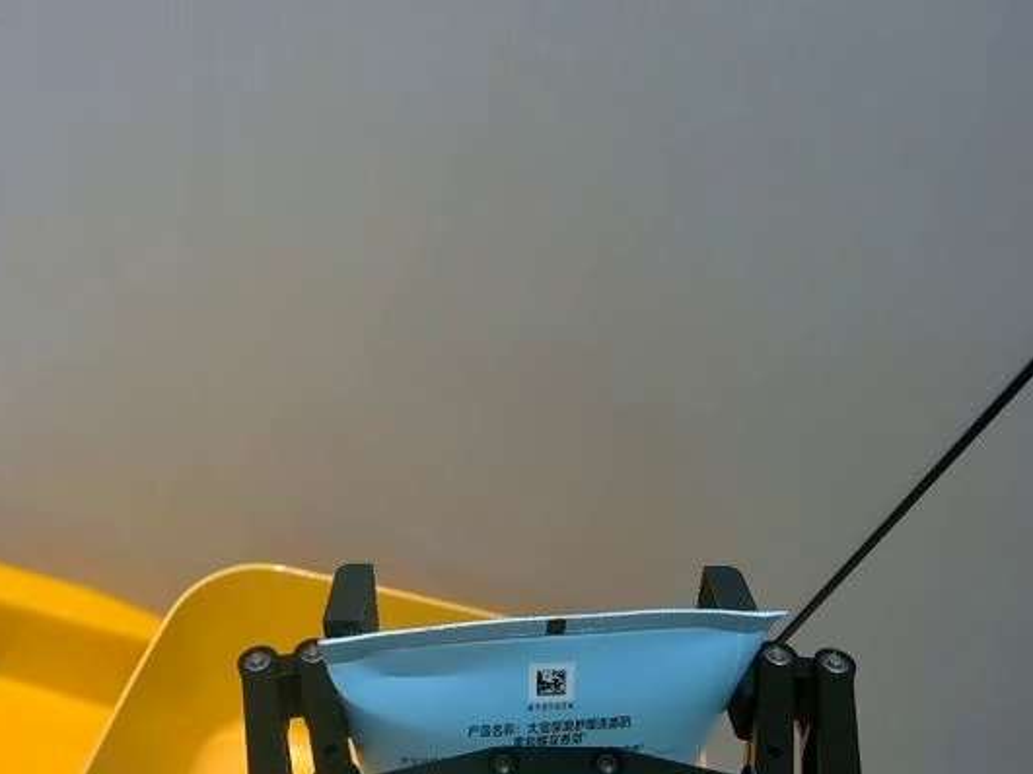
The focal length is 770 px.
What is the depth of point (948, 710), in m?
0.321
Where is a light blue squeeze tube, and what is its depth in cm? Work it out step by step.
Position in the image: (637, 681)
Opposite edges: (341, 697), (736, 683)
Size in the image = √((736 - 341)² + (697 - 683)²) = 395 px
Physical size ≈ 7.1 cm
Depth = focal length × physical size / size in the image = 770 × 7.1 / 395 = 13.8 cm
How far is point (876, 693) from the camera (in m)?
0.321
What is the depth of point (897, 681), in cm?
31.4
